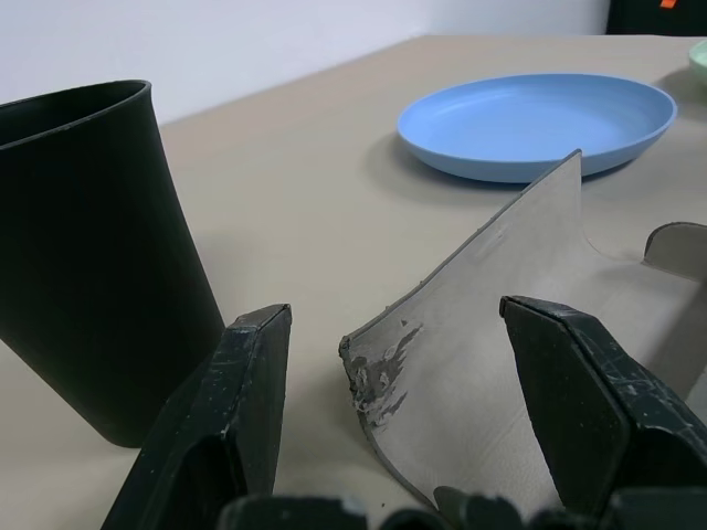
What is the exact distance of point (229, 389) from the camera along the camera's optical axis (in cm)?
6.5

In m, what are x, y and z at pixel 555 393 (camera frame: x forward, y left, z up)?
(0.080, -0.037, -0.023)

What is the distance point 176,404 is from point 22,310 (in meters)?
0.083

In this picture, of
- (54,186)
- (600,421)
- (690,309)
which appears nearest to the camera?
(600,421)

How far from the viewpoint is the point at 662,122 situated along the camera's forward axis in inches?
10.85

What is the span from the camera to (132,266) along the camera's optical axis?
12.6 cm

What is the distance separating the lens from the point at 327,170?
1.054ft

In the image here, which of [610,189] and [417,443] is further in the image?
[610,189]

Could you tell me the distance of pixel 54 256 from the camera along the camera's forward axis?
112mm

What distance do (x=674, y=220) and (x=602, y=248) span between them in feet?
0.158

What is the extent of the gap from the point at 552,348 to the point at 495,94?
14.63 inches

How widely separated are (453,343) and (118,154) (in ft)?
0.408

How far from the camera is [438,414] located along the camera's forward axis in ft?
0.485

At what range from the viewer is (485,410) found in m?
0.148

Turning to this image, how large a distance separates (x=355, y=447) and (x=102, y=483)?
0.086 metres

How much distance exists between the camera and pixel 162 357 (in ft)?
0.470

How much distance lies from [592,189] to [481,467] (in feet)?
0.622

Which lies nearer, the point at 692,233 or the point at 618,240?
the point at 692,233

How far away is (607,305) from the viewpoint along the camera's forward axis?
178 millimetres

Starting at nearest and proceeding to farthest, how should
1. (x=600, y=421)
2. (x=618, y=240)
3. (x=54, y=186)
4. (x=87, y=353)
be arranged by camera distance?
1. (x=600, y=421)
2. (x=54, y=186)
3. (x=87, y=353)
4. (x=618, y=240)

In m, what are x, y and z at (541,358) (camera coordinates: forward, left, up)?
(0.086, -0.037, -0.018)

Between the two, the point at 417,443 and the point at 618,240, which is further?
the point at 618,240

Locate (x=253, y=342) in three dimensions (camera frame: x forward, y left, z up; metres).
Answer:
(0.075, 0.017, -0.013)
